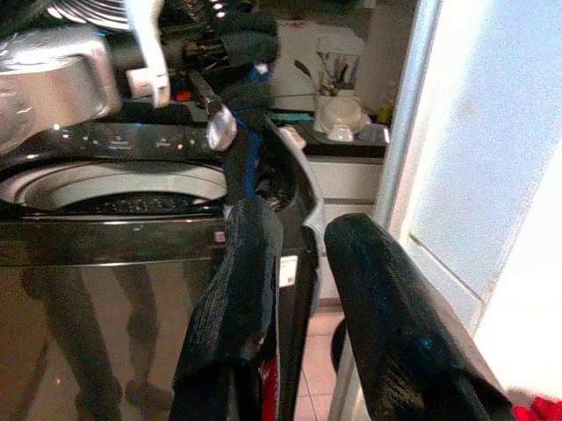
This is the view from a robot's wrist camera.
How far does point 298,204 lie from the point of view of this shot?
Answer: Close to 47.1 centimeters.
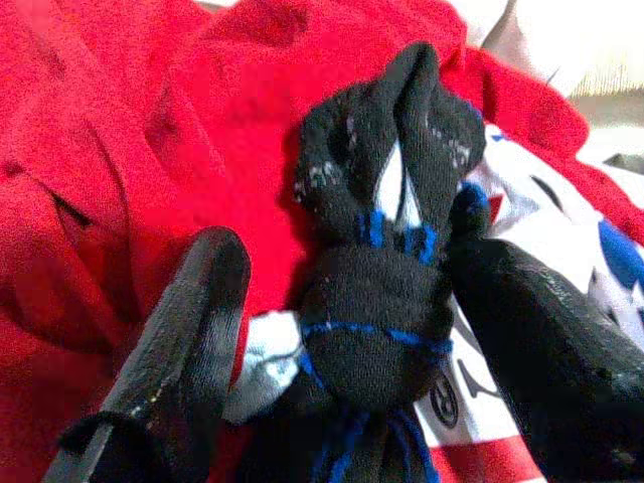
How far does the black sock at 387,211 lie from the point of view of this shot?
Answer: Close to 9.8 centimeters.
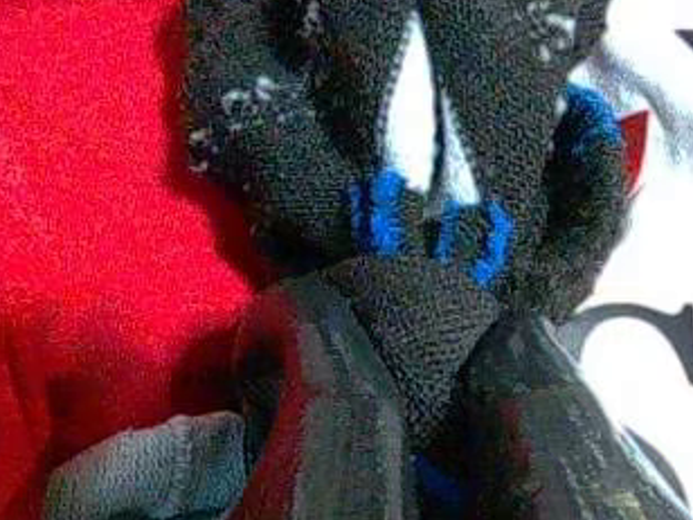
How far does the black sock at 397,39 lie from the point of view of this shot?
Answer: Close to 10.0 centimeters.
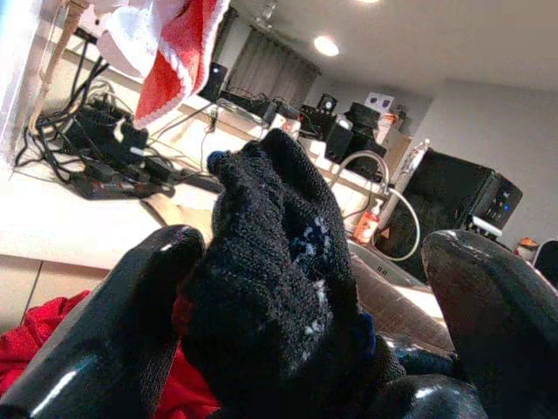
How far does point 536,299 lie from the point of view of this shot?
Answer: Close to 6.3 centimeters.
